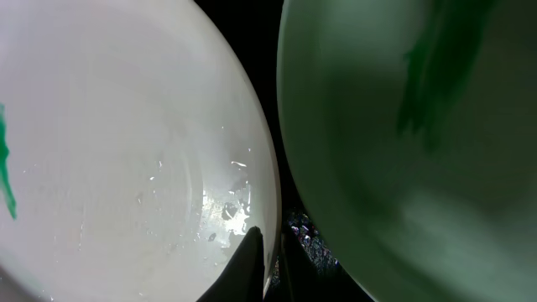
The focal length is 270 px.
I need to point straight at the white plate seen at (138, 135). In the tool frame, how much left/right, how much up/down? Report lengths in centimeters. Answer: 5.1 cm to the left / 3.1 cm up
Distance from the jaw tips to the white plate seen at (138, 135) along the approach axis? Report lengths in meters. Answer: 0.029 m
